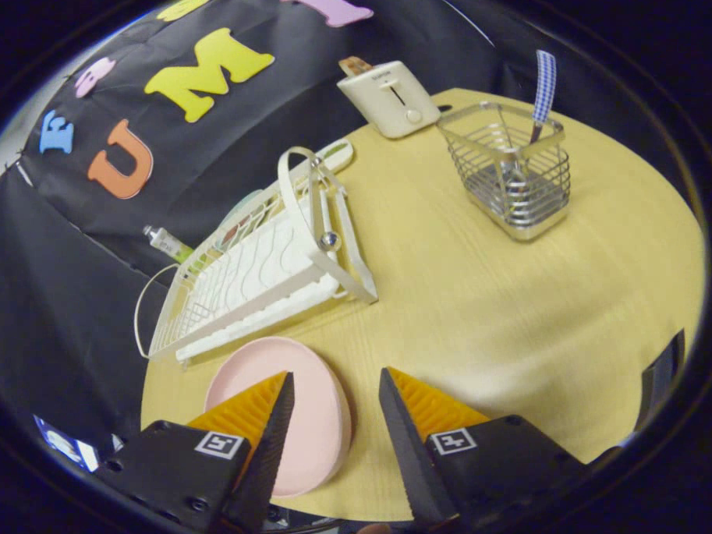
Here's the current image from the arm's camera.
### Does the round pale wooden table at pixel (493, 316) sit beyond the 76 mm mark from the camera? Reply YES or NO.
YES.

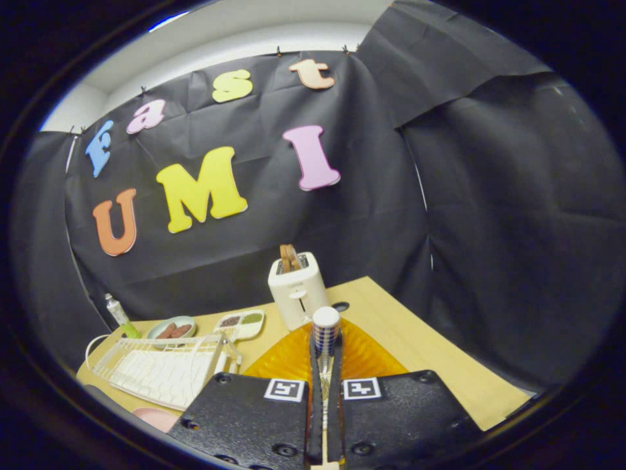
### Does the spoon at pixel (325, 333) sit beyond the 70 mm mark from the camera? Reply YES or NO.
YES.

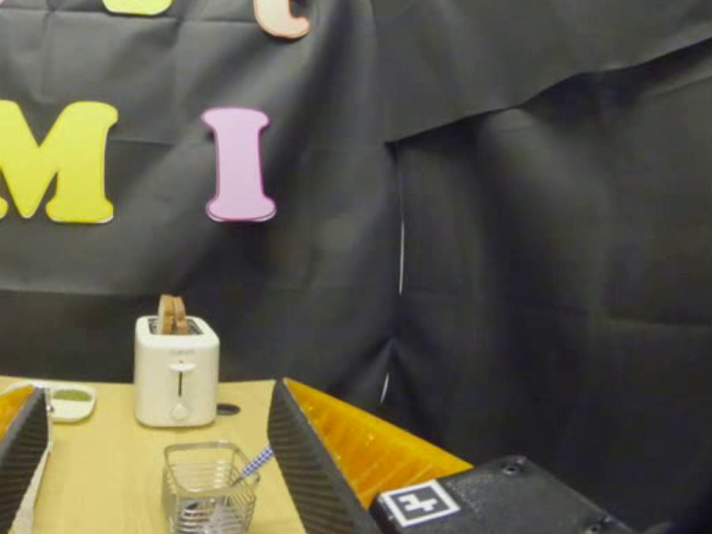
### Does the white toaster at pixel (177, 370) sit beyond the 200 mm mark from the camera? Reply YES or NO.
YES.

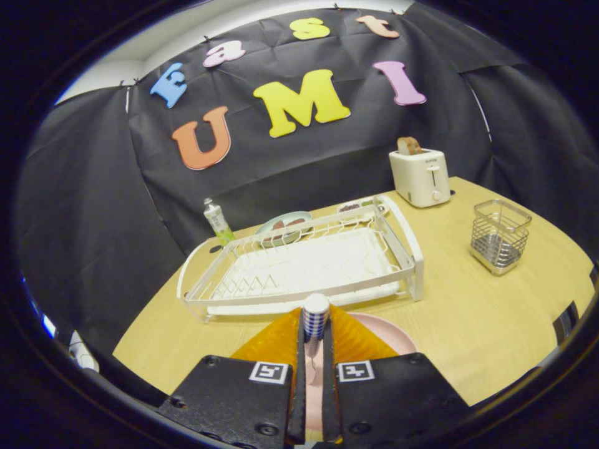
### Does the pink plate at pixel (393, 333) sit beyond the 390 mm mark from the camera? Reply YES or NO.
NO.

